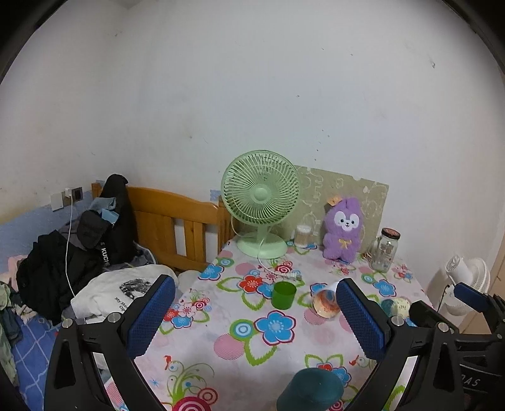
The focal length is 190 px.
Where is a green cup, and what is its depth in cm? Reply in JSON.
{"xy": [283, 296], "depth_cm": 38.4}
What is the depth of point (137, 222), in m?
0.863
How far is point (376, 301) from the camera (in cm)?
41.5
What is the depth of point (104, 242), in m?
0.659
